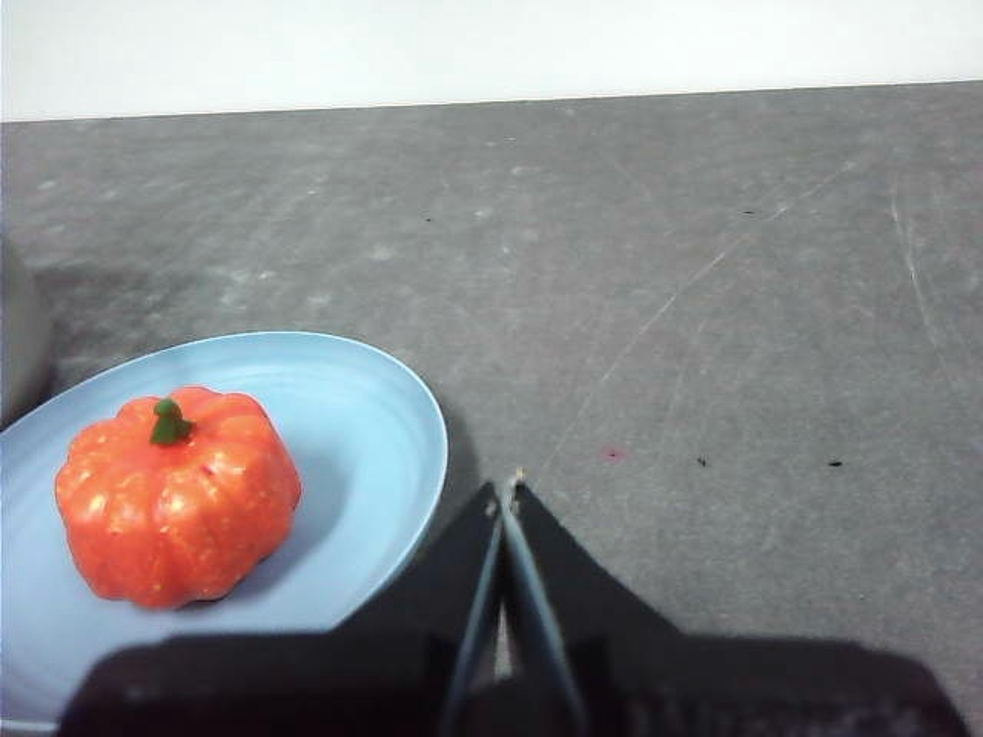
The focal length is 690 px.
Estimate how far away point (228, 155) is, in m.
0.648
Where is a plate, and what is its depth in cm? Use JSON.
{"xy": [367, 415], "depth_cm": 32.3}
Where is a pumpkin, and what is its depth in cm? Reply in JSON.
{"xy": [177, 496], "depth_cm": 22.3}
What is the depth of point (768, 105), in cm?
65.2
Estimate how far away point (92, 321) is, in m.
0.419
